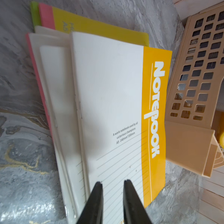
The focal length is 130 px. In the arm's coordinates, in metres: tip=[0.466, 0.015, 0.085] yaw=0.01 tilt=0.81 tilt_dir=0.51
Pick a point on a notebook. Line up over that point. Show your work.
Notebook: at (111, 108)
Where the gripper would land: (95, 172)
Error right in the picture ≈ 0.016 m
Error up in the picture ≈ 0.053 m
Picture right, in the arm's axes = (cos(yaw), sin(yaw)) = (cos(0.01), sin(0.01)) = (1.000, 0.010)
Picture up, in the arm's axes = (-sin(yaw), cos(yaw)) = (-0.010, 1.000)
Move = error right × picture right + error up × picture up = 0.016 × (1.000, 0.010) + 0.053 × (-0.010, 1.000) = (0.015, 0.053) m
Goal = tip + move = (0.466, 0.015) + (0.015, 0.053) = (0.481, 0.068) m
Distance to move = √(0.015² + 0.053²) = 0.055 m
Lined up before moving (within 0.02 m)? 0.055 ≥ 0.02, so no
